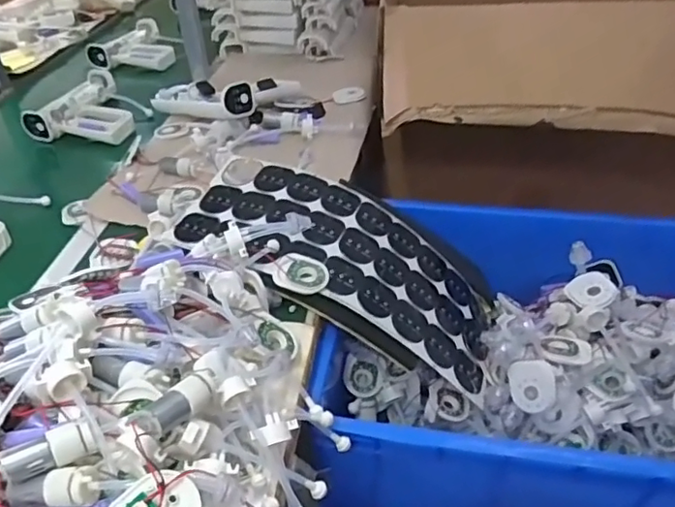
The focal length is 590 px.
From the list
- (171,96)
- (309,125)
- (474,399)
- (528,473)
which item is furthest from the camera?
(171,96)

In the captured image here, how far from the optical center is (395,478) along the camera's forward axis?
588 mm

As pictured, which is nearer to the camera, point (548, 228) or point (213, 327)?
point (213, 327)

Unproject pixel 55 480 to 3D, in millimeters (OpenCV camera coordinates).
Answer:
(-189, 152, 376)

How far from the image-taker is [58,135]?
103.2cm

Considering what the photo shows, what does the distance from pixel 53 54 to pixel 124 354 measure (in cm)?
118.3

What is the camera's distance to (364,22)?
1397 mm

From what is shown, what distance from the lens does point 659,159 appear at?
1.111 meters

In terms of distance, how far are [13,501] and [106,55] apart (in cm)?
114.4

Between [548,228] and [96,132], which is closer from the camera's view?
[548,228]

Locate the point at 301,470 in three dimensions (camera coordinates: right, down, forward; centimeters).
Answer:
(-3.1, 18.8, 49.3)

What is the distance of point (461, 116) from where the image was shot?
0.901 metres

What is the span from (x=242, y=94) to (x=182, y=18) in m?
0.284

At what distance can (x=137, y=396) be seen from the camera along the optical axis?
1.448ft

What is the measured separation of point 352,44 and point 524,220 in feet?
2.072

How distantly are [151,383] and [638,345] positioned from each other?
516 millimetres

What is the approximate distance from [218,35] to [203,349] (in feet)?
3.121

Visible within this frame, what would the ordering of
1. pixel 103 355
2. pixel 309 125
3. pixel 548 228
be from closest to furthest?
1. pixel 103 355
2. pixel 548 228
3. pixel 309 125

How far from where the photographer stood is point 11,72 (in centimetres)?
130.0

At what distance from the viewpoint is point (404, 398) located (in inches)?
27.61

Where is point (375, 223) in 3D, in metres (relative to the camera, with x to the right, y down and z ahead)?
(0.046, -0.035, 0.742)

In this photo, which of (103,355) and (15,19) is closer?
(103,355)

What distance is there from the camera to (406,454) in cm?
56.2
